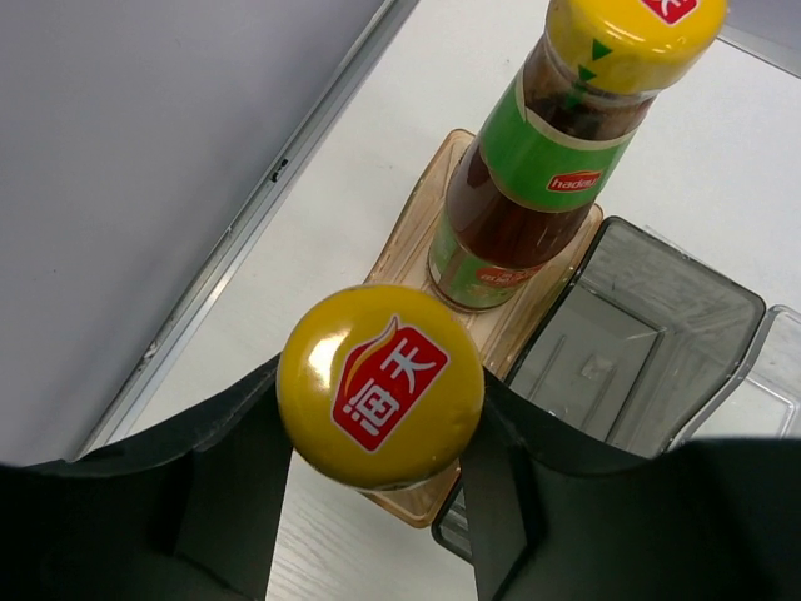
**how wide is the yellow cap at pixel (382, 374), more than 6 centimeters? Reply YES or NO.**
NO

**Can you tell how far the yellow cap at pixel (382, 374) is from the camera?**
About 3.9 inches.

